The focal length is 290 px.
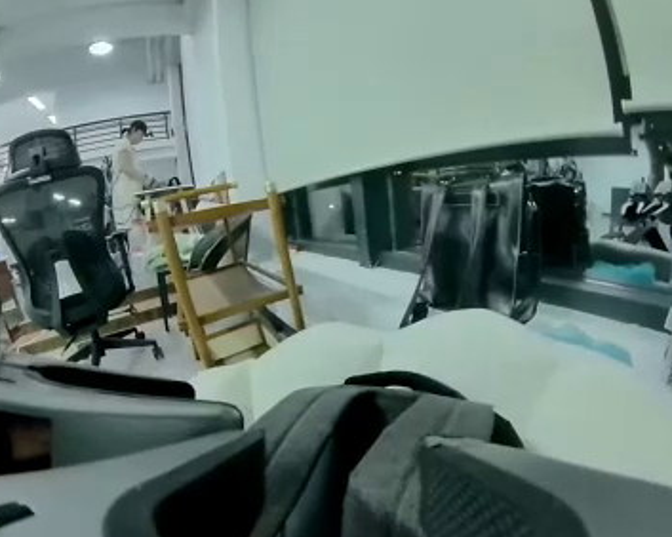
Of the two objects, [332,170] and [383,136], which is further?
[332,170]

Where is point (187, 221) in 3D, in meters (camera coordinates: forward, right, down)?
(0.540, -0.297, -0.097)

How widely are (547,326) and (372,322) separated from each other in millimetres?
404

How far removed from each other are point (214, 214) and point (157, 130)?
21.344 feet

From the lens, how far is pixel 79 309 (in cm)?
101.0

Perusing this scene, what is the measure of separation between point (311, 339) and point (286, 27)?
4.817ft

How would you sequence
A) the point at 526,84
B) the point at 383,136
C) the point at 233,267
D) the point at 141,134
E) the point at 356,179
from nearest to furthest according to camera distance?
the point at 526,84, the point at 383,136, the point at 356,179, the point at 233,267, the point at 141,134

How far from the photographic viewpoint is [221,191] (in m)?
1.163

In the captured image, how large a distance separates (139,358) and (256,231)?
103.7 cm

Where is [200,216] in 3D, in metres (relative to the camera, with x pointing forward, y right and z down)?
(0.557, -0.276, -0.110)

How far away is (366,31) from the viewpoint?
2.507 ft

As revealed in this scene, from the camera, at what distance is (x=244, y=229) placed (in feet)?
4.642

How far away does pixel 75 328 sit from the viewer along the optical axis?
1017 millimetres

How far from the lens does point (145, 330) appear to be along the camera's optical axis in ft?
5.976

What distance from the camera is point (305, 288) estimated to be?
1.081 metres

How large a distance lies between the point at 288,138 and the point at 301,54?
0.405m

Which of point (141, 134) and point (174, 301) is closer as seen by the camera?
point (174, 301)

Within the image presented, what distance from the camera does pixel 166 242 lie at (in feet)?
1.660

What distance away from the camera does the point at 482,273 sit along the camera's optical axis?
530mm

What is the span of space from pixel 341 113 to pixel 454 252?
2.266ft

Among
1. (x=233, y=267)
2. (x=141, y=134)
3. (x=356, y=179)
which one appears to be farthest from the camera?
(x=141, y=134)

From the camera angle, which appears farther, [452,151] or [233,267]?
[233,267]

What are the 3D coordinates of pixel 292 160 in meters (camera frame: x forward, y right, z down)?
(1.411, -0.220, -0.546)
